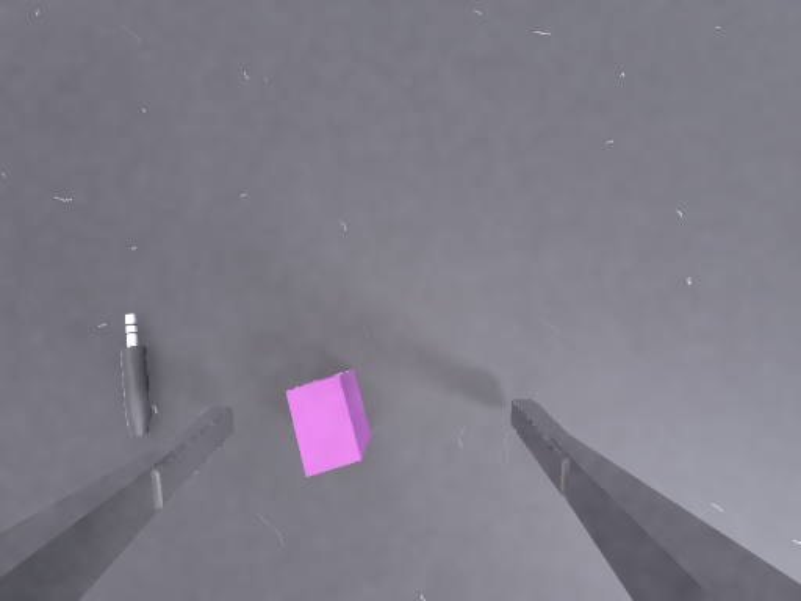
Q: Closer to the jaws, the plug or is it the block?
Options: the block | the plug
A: the block
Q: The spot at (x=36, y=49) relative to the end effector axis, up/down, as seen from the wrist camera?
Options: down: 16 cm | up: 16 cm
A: up: 16 cm
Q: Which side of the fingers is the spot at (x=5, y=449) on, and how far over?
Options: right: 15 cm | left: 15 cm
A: left: 15 cm
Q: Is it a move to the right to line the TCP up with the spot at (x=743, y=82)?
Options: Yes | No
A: Yes
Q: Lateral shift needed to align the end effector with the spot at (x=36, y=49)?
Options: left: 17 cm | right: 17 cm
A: left: 17 cm
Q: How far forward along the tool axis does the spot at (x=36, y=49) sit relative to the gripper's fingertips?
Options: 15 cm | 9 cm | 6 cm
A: 6 cm
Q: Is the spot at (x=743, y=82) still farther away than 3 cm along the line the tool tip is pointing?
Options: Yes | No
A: Yes
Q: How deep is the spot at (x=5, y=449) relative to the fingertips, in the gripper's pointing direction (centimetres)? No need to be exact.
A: 1 cm
